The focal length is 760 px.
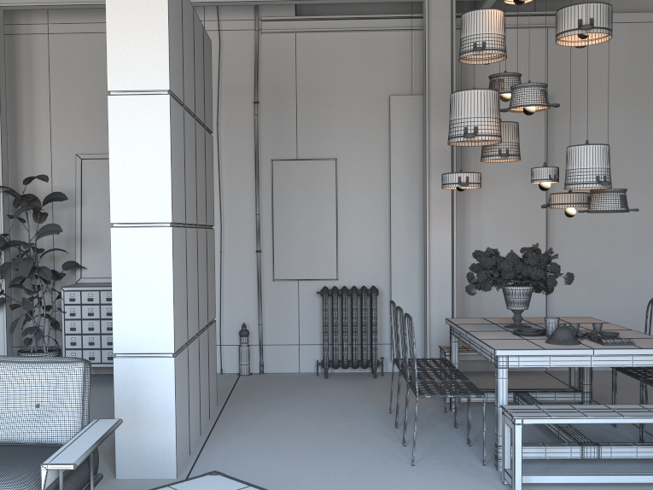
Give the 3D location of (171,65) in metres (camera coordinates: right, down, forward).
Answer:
(-0.97, -1.13, 4.76)

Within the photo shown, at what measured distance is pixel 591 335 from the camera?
5.25 m

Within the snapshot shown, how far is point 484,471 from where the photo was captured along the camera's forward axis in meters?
4.88

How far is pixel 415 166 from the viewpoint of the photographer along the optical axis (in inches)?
321

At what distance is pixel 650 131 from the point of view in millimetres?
8374

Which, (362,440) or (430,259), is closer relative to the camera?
(362,440)

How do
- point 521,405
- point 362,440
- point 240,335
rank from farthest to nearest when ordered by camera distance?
point 240,335, point 362,440, point 521,405

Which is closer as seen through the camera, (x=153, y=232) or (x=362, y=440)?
(x=153, y=232)

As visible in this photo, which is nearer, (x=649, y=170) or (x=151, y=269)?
(x=151, y=269)

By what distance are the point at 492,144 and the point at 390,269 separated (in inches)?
101

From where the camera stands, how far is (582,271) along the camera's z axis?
330 inches

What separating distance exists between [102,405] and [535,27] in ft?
19.4

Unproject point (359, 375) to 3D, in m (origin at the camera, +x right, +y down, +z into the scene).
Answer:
(0.36, 1.41, 8.19)

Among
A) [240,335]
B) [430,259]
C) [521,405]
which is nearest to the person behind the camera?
[521,405]

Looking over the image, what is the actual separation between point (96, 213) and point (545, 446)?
212 inches

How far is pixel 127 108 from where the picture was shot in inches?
184

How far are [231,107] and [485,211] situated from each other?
9.73 ft

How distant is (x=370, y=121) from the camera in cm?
832

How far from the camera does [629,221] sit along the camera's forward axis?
8.39 meters

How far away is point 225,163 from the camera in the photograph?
27.2 ft

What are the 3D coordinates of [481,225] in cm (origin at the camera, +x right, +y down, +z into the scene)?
(165, -20, 819)

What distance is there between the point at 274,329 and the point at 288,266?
2.32 feet

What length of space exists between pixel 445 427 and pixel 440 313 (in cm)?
191
